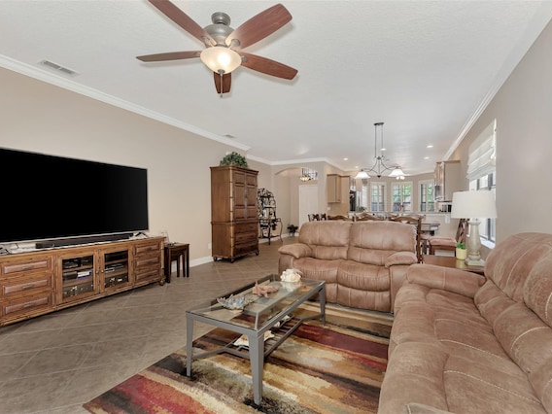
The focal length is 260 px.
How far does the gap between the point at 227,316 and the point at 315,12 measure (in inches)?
95.2

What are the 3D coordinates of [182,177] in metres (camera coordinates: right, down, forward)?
(-1.79, -0.57, 4.91)

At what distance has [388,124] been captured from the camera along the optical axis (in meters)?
4.88

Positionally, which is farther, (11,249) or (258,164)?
(258,164)

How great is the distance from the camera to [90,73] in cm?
304

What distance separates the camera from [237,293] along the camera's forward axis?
7.36 ft

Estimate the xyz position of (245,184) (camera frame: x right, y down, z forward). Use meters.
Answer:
(-0.69, -0.52, 5.80)

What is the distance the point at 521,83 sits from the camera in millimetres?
2478

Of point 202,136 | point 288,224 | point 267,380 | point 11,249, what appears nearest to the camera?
point 267,380

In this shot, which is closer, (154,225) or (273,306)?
(273,306)

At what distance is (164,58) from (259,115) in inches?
91.3

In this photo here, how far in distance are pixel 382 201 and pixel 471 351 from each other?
1159 centimetres

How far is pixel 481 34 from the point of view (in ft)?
7.46

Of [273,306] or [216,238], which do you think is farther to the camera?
[216,238]

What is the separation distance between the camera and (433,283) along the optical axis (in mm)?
2097

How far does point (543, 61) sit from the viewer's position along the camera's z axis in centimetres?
207

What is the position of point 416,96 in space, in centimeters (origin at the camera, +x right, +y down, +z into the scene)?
(199, -156, 361)

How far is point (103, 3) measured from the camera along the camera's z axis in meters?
1.99

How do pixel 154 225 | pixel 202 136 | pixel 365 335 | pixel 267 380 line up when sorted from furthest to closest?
pixel 202 136 > pixel 154 225 > pixel 365 335 > pixel 267 380

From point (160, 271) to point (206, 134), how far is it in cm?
293

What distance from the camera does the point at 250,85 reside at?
330 centimetres

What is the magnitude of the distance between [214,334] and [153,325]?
0.73m

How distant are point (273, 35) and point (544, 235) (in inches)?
98.6
